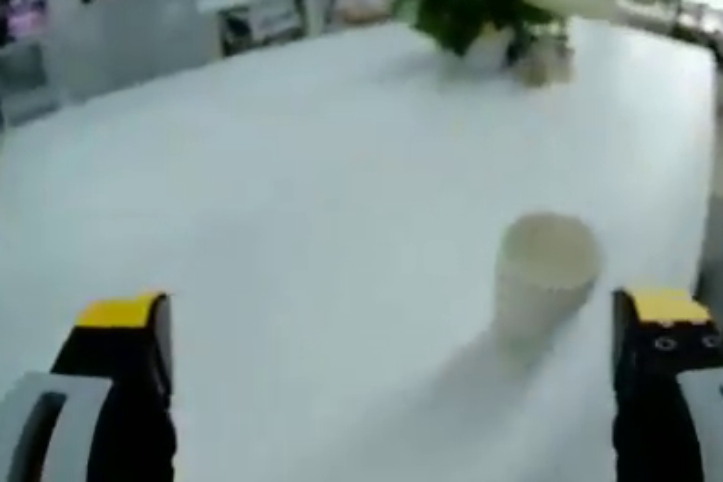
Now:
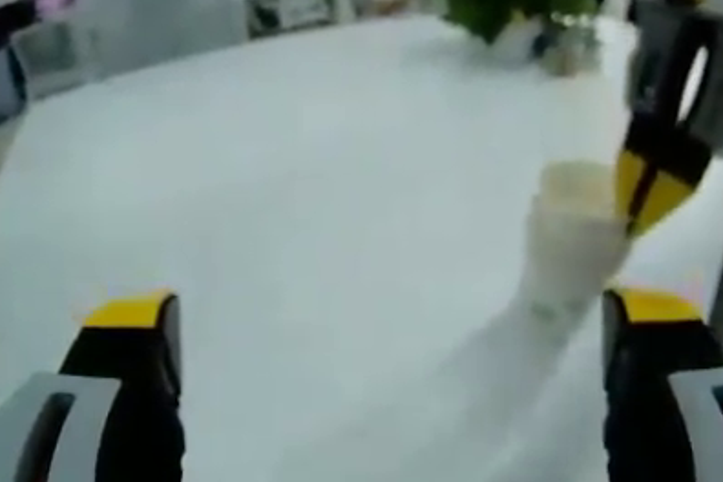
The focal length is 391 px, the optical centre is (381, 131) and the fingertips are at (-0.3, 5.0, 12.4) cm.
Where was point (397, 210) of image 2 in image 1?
[378, 236]
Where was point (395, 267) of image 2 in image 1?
[378, 292]
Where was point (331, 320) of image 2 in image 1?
[320, 344]
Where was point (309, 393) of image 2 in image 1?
[304, 414]
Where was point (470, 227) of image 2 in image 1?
[449, 248]
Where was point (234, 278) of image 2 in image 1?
[224, 306]
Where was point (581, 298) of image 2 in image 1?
[556, 317]
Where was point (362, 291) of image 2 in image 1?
[348, 316]
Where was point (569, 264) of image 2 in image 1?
[544, 286]
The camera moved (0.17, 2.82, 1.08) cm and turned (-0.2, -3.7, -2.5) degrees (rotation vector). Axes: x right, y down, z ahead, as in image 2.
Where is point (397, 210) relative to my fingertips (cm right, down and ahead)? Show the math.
Match in image 1: (378, 236)
Lens distortion: small
Without the rotation = (378, 236) rotated by (0.2, 3.7, 2.5) degrees = (399, 235)
Disparity in y = 235 - 210 = 25 px
Pixels from centre = 235 - 131 = 104 px
Depth = (focal length * move down - pixels from centre * move ahead) / disparity = (391 * 2.82 - 104 * 1.08) / 25 = (1102.62 - 112.32) / 25 = 990.3 / 25 = 39.6 cm
Right of the camera = (x - centre x) * depth / focal length = (397 - 381) * 39.6 / 391 = 1.6 cm
Down from the camera = (y - centre y) * depth / focal length = (210 - 131) * 39.6 / 391 = 8.0 cm
Offset = (right, down, depth) - fingertips = (1.6, 8.0, 39.6) - (-0.3, 5.0, 12.4) = (1.9, 3.0, 27.2) cm
Between the fingers? no
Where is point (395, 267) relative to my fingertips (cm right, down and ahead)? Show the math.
Match in image 1: (378, 292)
Lens distortion: too large to triangulate
Depth by eye ≈ 31.9 cm
Right of the camera ≈ 1.2 cm
Down from the camera ≈ 11.6 cm
Offset = (right, down, depth) - fingertips = (1.2, 11.6, 31.9) - (-0.3, 5.0, 12.4) = (1.5, 6.6, 19.5) cm
Between the fingers? no
